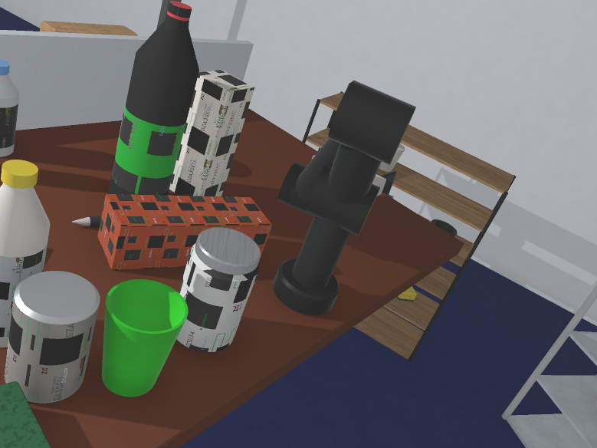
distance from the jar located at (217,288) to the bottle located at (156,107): 29.9 cm.
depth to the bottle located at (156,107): 79.6 cm.
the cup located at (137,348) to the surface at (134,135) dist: 36.8 cm.
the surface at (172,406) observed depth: 60.8 cm.
